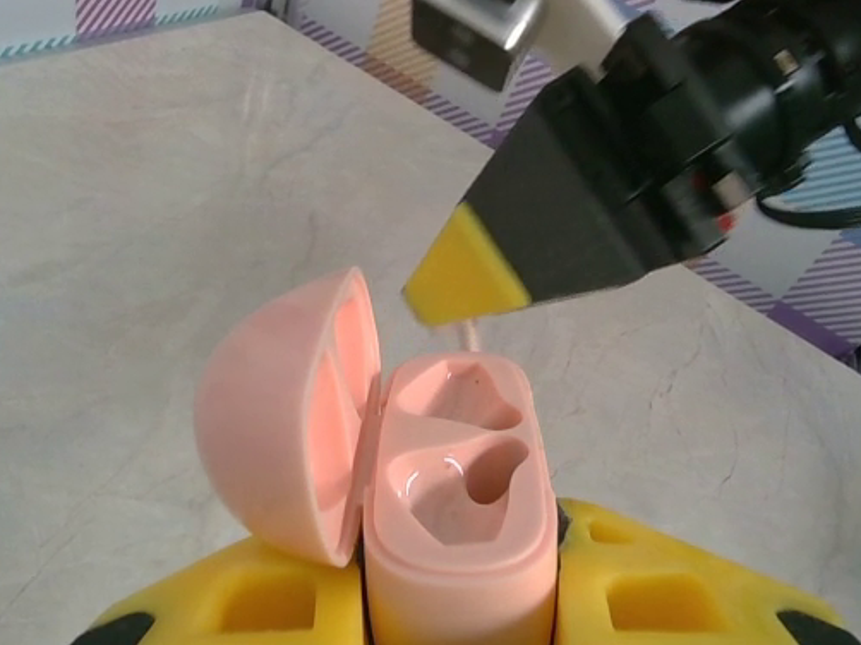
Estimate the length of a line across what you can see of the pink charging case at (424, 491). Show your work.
True span ≈ 4.4 cm
Endpoints: (257, 313), (551, 627)
Span in the image = √((551 − 257)² + (627 − 313)²) = 430 px
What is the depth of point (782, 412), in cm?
52.6
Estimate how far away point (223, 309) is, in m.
0.396
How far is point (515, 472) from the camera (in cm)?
7.4
